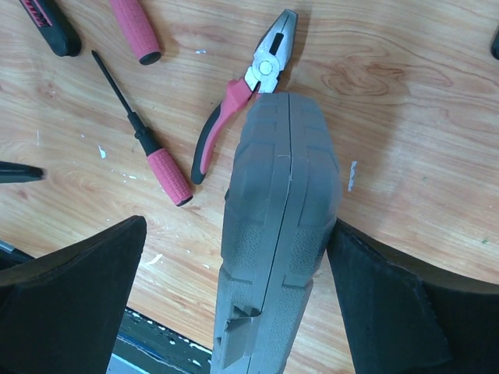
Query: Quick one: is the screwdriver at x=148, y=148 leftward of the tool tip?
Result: yes
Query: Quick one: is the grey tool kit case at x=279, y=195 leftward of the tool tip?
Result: no
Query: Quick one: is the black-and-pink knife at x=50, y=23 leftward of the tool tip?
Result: yes
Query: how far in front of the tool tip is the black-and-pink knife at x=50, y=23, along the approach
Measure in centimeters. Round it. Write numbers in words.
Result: nineteen centimetres
